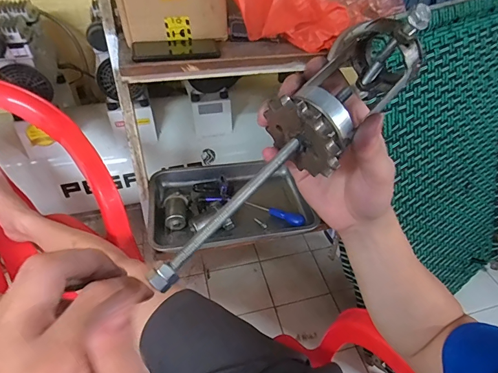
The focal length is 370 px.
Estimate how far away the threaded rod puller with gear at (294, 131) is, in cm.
22.5
